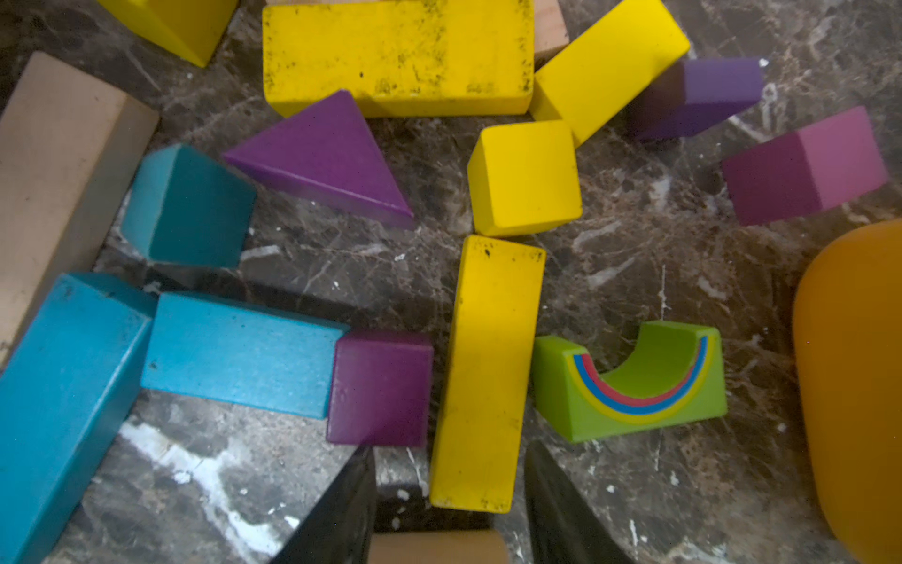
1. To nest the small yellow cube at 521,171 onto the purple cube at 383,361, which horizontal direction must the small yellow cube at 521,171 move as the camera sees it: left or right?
left
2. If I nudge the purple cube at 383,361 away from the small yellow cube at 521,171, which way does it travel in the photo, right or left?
left
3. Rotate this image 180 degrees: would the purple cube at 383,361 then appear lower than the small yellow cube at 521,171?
no
